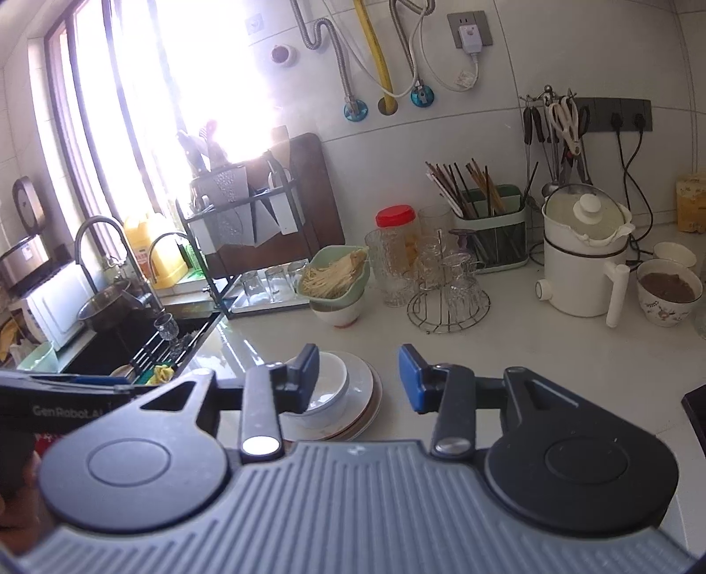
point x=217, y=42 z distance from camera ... 24.8 inches
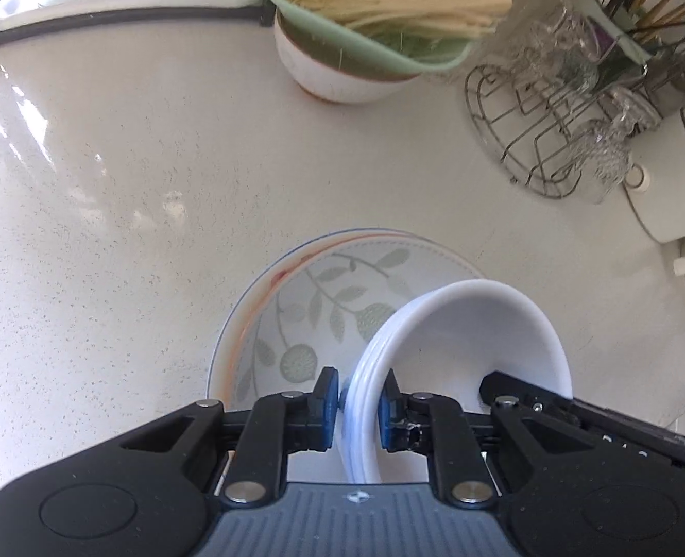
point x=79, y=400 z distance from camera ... 6.8 inches
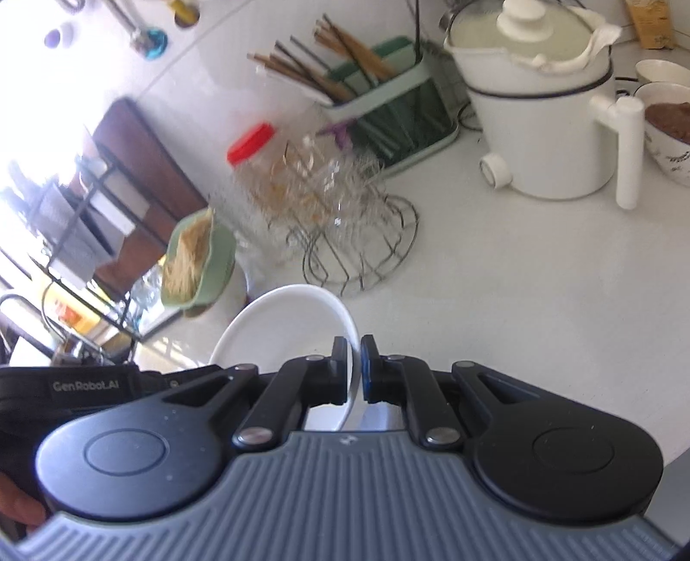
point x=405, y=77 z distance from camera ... 14.4 inches
